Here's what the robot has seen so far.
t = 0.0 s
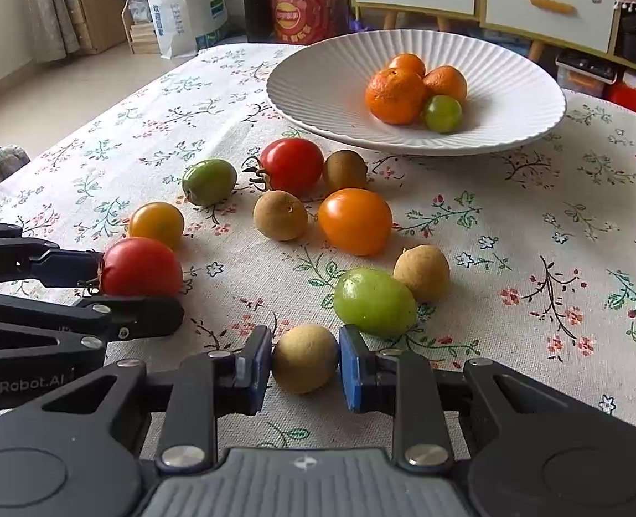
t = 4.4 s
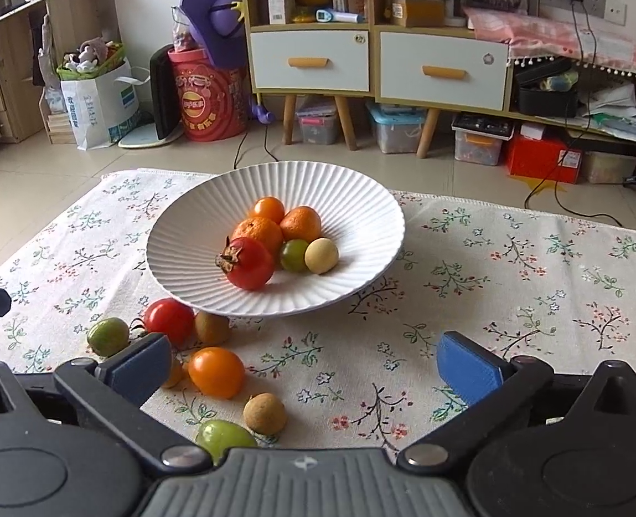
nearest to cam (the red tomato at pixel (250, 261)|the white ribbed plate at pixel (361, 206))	the red tomato
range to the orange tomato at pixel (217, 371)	24.3cm
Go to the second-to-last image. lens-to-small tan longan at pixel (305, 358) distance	14.6cm
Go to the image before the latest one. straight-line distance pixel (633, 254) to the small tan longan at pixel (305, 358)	19.6cm
